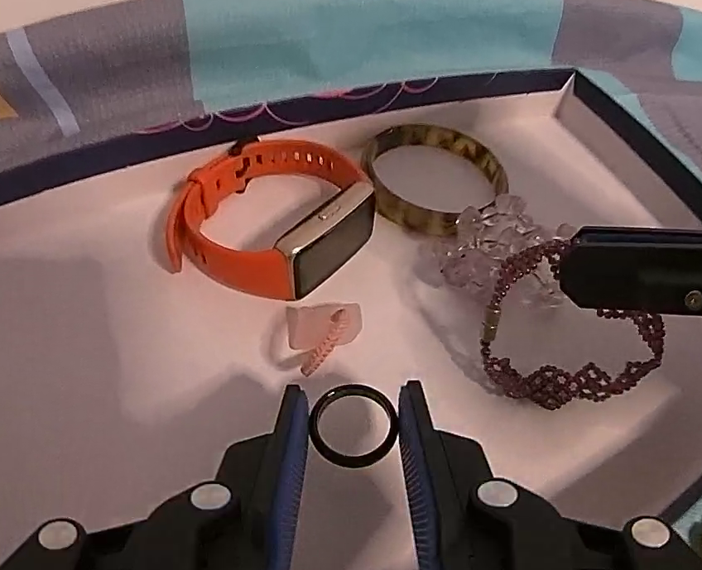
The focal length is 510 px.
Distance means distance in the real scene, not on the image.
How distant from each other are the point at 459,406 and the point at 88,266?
13.3cm

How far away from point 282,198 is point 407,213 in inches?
1.89

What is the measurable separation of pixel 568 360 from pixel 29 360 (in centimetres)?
17.9

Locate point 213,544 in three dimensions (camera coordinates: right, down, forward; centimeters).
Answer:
(-2.1, 4.1, 7.1)

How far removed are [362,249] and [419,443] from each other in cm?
9.5

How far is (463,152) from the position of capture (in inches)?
8.62

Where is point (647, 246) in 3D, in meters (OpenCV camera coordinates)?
(0.076, -0.009, 0.114)

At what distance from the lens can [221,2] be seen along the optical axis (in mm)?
225

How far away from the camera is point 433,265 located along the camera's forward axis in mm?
180

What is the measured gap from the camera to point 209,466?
0.129m

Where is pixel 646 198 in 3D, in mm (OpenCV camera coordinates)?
(145, -42, 217)

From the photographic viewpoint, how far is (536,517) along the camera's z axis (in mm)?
71

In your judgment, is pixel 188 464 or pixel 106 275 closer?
pixel 188 464

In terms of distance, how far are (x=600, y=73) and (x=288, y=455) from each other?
30.6 cm

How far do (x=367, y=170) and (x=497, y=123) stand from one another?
85 mm

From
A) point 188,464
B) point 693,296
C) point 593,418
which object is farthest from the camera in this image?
point 593,418

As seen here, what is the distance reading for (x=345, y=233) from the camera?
0.164m

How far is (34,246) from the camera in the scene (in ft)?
0.542

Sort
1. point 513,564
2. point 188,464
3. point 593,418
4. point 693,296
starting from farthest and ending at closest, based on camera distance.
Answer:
point 593,418 → point 188,464 → point 693,296 → point 513,564

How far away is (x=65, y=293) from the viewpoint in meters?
0.156

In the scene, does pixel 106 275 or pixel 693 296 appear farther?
pixel 106 275

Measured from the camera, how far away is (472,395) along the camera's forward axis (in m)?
0.151
